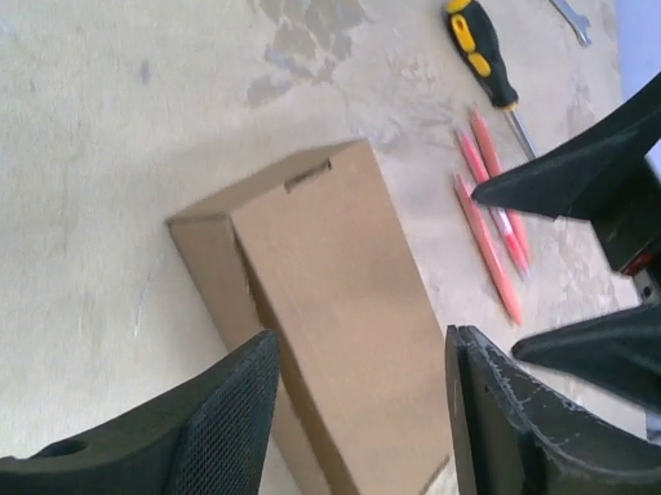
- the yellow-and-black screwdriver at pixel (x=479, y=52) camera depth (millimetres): 408
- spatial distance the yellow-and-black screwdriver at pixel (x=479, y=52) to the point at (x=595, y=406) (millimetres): 396
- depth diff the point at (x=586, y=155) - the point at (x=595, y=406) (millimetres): -305
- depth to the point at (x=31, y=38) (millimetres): 226
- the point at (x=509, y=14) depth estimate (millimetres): 480
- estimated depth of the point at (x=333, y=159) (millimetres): 258
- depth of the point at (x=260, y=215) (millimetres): 228
